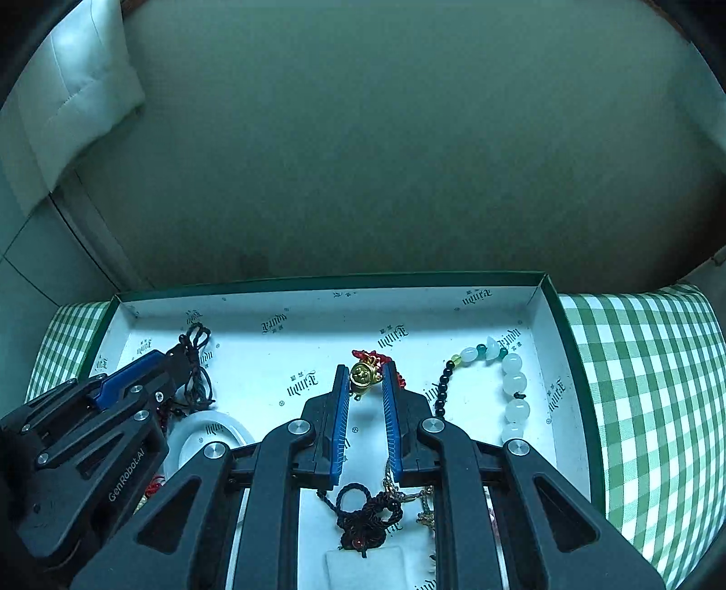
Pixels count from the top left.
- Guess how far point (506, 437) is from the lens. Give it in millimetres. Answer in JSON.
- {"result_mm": 118}
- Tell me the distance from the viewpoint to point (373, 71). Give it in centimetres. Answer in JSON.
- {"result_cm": 23.0}
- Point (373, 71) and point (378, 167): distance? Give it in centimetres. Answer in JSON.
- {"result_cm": 13.4}
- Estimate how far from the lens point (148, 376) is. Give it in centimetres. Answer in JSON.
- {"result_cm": 11.2}
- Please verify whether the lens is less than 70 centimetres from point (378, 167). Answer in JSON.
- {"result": true}
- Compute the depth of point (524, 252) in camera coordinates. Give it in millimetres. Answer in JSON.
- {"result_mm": 419}
